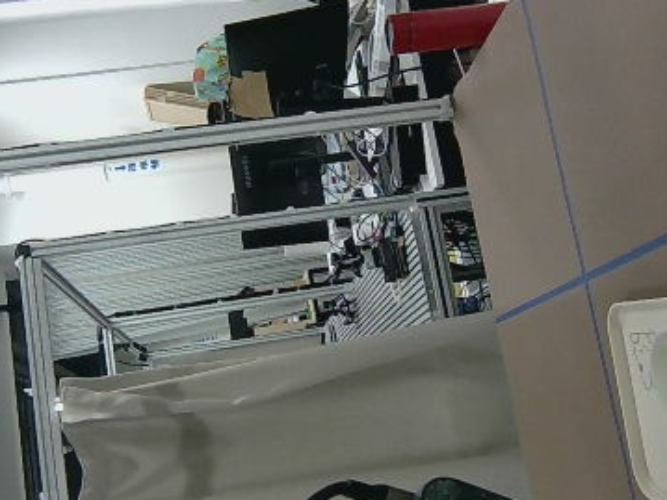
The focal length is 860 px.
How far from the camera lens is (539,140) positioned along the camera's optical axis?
3.793ft

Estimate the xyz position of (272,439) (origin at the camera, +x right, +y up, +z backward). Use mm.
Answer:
(-140, -434, -1956)

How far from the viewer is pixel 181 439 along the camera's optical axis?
1.95 metres

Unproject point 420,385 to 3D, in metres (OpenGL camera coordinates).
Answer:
(0.204, -0.316, -1.988)

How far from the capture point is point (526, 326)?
1.31 m

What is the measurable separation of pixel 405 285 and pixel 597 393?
1.22m

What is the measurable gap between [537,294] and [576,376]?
0.15 meters

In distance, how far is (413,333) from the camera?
1.99 metres

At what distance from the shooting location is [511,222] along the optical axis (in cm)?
131.1

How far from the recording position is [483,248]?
1.47 m

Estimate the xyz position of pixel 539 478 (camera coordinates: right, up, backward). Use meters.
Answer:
(0.327, -0.363, -1.346)

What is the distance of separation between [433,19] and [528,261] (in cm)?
42.4

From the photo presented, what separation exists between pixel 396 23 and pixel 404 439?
3.266ft

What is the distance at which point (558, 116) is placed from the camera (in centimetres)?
108.2

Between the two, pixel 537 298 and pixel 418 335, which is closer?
pixel 537 298

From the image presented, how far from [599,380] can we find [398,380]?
0.95m

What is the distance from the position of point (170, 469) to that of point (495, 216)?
100.2 centimetres

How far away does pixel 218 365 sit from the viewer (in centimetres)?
200.8

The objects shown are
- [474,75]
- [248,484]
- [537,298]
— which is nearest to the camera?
[537,298]

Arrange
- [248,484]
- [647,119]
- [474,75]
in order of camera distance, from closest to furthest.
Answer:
[647,119], [474,75], [248,484]

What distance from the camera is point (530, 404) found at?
52.73 inches

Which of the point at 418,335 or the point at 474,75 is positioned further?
the point at 418,335

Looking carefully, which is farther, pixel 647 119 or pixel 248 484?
pixel 248 484
